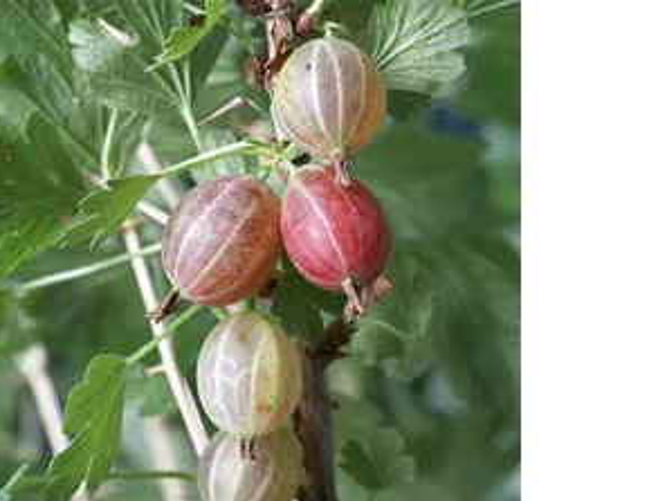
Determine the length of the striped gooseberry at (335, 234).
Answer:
I'd say 0.021 meters.
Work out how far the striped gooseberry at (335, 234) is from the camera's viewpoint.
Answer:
Looks like 0.274 meters.
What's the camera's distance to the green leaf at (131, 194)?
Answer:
Looks like 0.300 meters.
